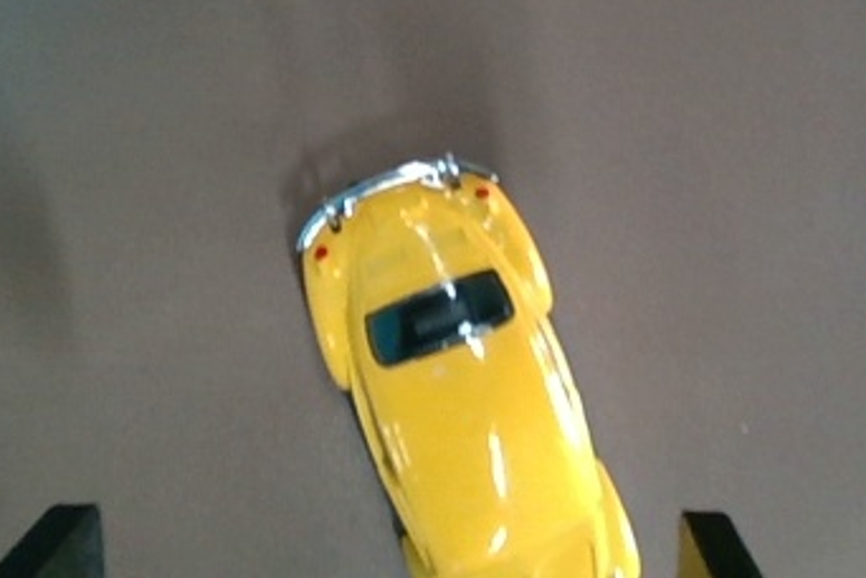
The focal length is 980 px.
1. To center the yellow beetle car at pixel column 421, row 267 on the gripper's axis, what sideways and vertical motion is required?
It's 0.3 cm right and 4.1 cm up.
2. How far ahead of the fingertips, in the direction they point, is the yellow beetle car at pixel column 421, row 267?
2.0 cm along the approach axis.
